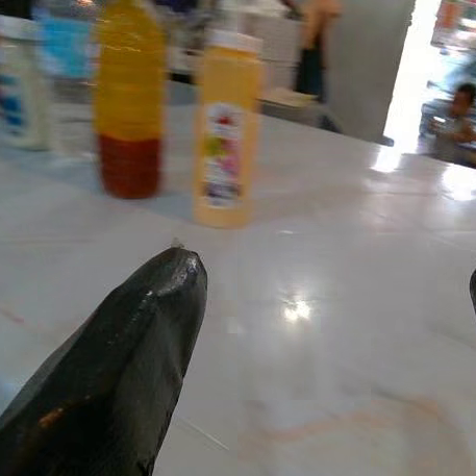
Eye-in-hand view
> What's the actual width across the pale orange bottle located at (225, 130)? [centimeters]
5.3 cm
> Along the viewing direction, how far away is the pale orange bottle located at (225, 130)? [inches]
13.7 in
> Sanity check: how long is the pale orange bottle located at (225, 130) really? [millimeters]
163 mm
